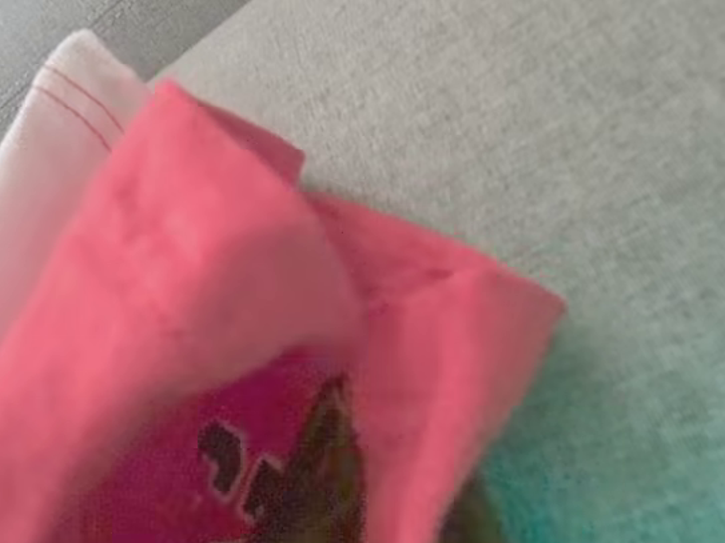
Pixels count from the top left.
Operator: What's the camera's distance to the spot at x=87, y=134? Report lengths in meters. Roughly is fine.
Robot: 0.14
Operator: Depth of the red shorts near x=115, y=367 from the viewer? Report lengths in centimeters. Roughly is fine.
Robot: 8
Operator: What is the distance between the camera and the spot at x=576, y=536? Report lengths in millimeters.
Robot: 81
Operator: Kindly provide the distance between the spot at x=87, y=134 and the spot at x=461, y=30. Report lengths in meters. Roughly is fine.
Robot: 0.08
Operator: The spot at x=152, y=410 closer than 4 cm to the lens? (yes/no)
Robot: no
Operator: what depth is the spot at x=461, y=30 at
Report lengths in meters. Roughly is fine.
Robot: 0.14
